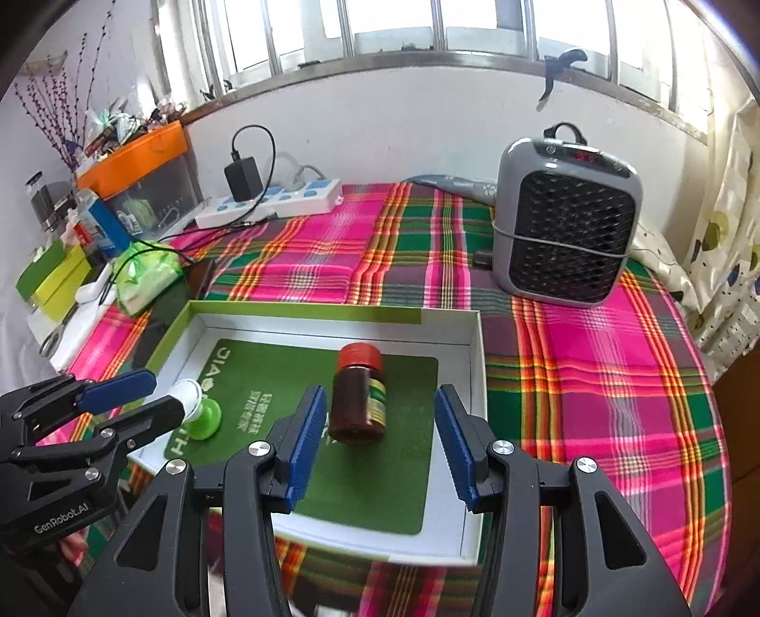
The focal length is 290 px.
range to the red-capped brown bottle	14.9 cm.
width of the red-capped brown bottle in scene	3.0 cm.
